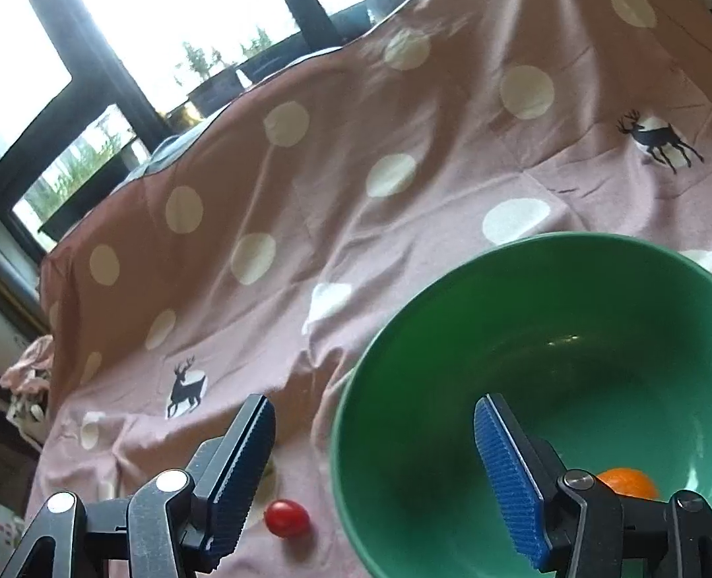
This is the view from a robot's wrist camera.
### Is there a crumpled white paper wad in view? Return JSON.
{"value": false}

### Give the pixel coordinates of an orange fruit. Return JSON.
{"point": [627, 482]}

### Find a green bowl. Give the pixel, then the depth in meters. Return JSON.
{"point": [677, 319], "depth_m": 0.160}

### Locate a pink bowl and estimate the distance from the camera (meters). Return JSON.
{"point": null, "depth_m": null}

